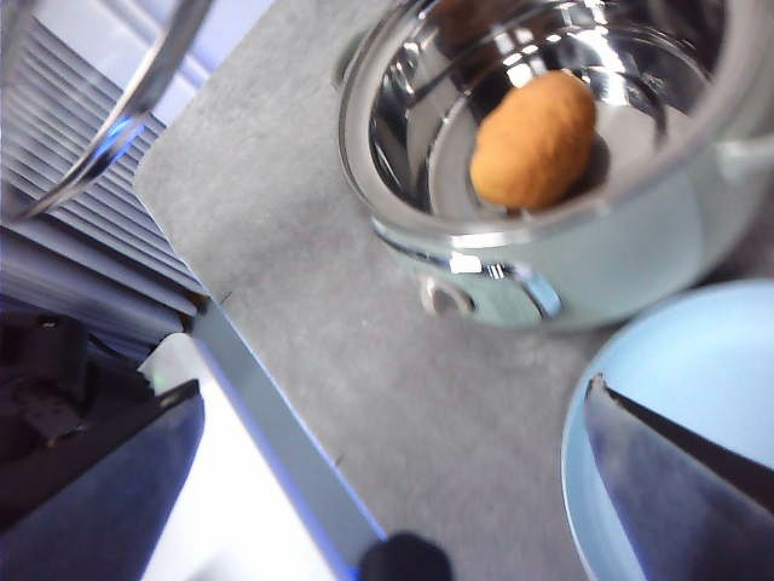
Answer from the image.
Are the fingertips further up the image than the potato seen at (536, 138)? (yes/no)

No.

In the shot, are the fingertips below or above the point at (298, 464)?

The fingertips appear above the point at (298, 464) in the shot.

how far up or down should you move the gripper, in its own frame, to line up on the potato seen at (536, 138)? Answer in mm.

In gripper coordinates, the vertical correction needed to align with the potato seen at (536, 138) is 40 millimetres up.

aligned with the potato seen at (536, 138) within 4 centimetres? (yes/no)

no

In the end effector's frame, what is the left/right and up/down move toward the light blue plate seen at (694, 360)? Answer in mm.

To line the gripper up with the light blue plate seen at (694, 360) in its own frame, it should move 171 millimetres right and 79 millimetres down.

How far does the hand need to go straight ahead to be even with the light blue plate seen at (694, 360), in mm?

162 millimetres more.

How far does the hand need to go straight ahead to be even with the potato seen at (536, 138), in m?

About 0.203 metres.

